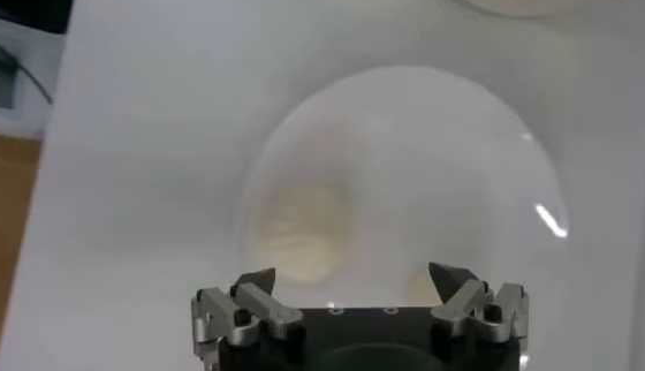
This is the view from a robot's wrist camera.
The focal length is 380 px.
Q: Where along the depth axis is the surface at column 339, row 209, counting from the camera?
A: 33.9 centimeters
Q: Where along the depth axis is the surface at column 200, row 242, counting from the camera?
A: 32.5 centimeters
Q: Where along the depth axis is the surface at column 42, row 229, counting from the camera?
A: 30.6 centimeters
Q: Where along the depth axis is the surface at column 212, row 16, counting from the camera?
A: 33.1 centimeters
